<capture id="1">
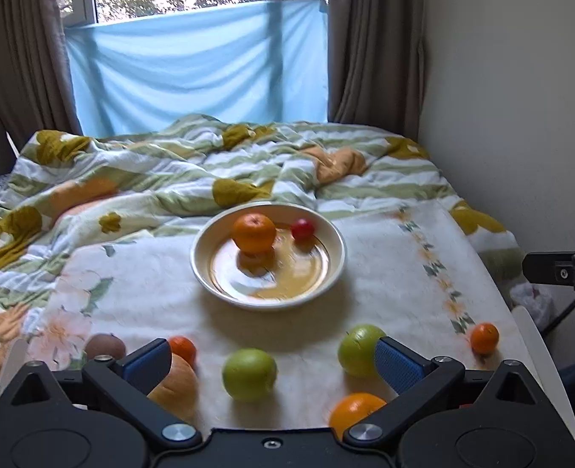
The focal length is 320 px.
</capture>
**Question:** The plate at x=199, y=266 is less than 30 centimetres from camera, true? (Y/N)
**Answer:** N.

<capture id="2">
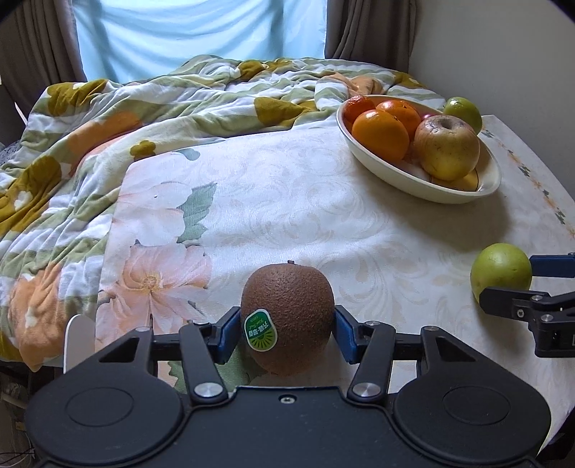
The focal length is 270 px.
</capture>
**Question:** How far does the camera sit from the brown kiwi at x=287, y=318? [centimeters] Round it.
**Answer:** 12 centimetres.

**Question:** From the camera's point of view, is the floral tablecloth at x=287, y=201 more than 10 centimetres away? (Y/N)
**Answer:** Y.

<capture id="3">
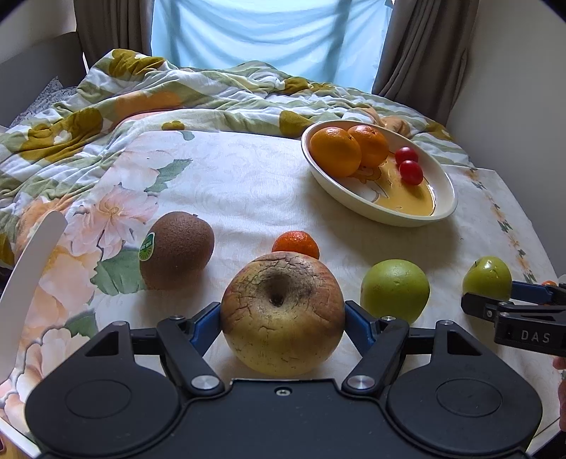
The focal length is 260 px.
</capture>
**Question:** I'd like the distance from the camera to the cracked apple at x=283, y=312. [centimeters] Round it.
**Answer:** 11 centimetres.

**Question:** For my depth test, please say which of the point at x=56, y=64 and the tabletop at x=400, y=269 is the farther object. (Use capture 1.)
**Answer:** The point at x=56, y=64.

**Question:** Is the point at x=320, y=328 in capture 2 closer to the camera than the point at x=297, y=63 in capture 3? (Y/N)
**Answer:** Y.

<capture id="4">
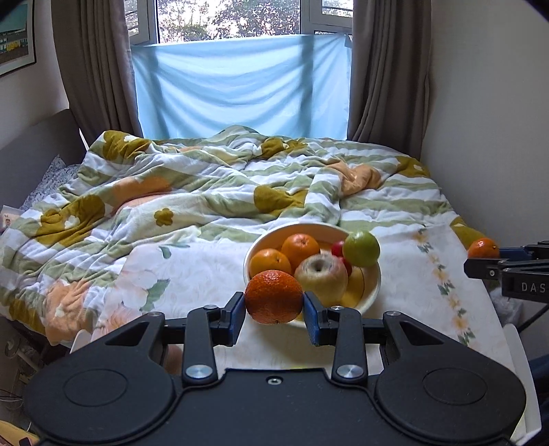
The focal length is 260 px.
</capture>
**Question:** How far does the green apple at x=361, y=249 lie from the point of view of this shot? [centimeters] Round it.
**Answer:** 34 centimetres.

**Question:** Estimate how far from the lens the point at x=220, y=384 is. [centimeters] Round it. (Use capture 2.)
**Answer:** 6 centimetres.

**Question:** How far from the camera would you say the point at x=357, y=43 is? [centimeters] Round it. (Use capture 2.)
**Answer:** 103 centimetres.

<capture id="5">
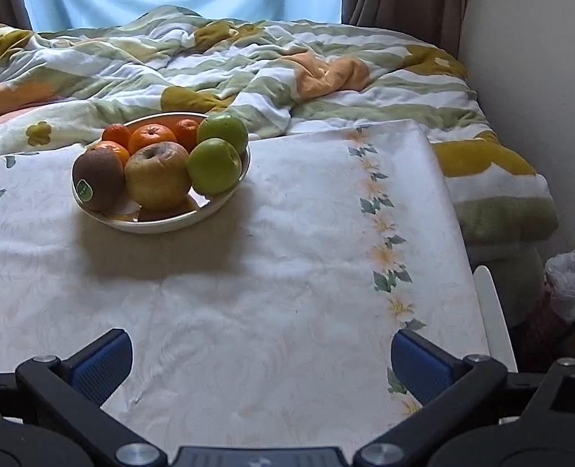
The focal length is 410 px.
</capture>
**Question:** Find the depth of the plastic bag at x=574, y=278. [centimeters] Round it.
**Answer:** 69 centimetres.

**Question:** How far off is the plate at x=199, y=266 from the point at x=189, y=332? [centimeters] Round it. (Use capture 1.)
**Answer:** 9 centimetres.

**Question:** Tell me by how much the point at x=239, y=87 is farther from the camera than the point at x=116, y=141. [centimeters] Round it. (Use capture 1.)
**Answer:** 20 centimetres.

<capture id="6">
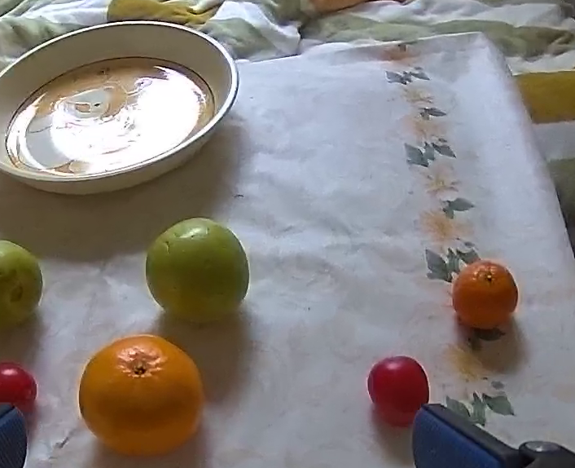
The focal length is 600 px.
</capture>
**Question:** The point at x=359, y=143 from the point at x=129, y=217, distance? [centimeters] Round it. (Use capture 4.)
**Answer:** 111 centimetres.

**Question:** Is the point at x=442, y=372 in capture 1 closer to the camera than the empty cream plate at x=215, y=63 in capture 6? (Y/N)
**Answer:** Y.

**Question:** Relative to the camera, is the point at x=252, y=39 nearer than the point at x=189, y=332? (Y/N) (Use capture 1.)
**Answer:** N.

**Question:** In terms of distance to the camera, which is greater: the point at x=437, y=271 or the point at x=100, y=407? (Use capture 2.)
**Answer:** The point at x=437, y=271.

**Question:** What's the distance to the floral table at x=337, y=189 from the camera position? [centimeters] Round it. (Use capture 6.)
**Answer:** 39 centimetres.

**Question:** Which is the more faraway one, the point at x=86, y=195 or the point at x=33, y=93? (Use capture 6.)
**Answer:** The point at x=33, y=93.

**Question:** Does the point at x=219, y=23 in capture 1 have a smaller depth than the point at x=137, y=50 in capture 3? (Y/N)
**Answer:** N.

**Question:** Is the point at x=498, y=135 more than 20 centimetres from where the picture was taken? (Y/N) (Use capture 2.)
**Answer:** Y.

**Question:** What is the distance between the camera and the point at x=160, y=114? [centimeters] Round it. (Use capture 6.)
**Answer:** 43 centimetres.

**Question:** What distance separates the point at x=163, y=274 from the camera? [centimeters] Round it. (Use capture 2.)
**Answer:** 18 centimetres.

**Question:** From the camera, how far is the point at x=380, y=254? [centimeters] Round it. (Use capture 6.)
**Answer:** 36 centimetres.

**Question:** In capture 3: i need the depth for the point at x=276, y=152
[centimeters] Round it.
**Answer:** 31 centimetres.

